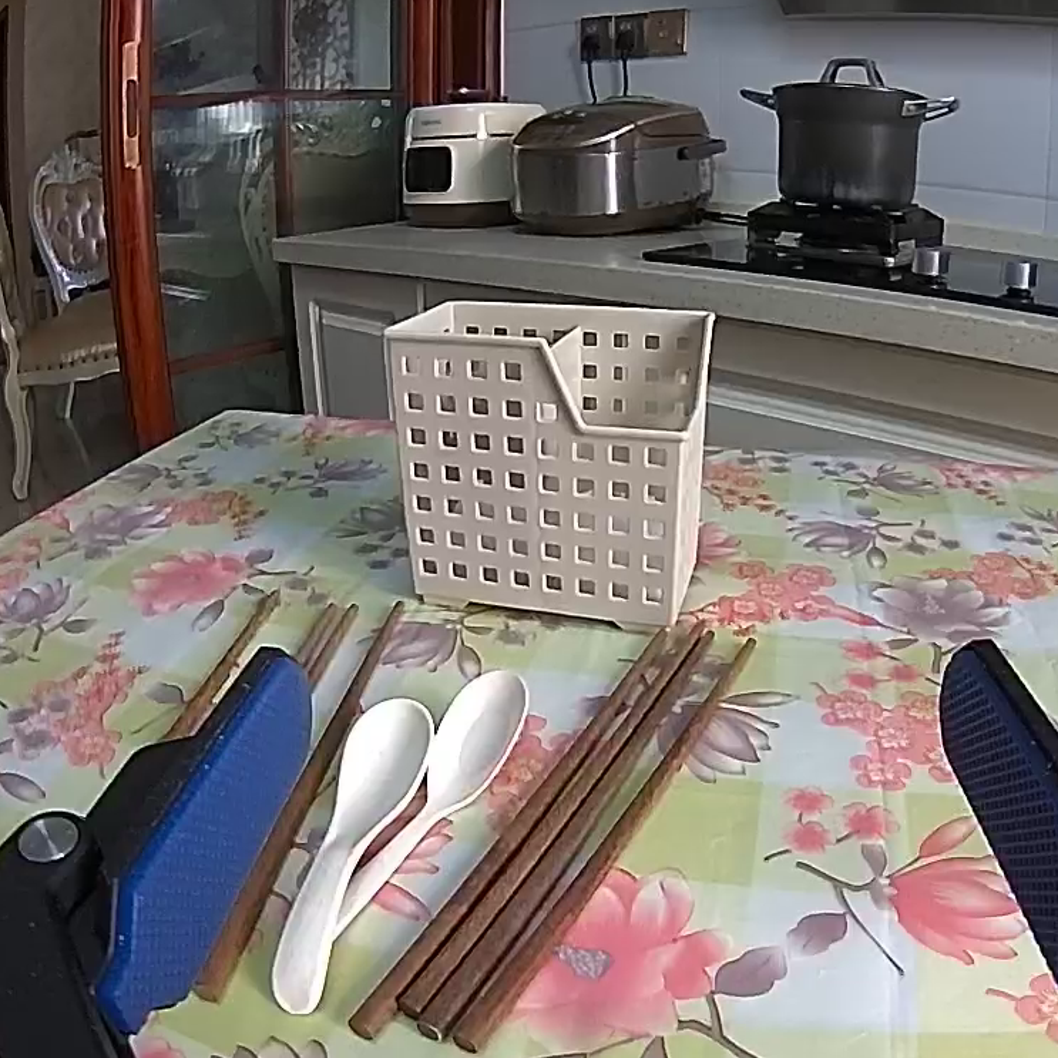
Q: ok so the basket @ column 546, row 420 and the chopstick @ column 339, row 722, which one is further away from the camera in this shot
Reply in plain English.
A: The more distant is the basket.
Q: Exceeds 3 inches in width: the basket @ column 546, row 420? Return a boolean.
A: true
